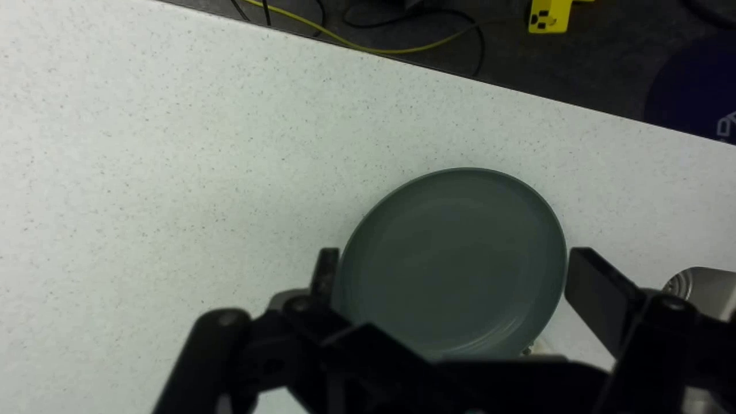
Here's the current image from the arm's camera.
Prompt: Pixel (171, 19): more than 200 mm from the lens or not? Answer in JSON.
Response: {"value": true}

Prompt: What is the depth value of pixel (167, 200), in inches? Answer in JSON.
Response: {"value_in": 15.9}

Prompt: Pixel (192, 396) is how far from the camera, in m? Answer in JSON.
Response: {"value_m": 0.083}

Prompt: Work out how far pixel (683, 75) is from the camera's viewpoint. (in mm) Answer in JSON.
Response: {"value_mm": 1328}

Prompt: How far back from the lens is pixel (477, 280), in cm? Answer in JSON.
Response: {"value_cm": 48.3}

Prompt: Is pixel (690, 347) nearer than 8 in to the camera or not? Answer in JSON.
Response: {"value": true}

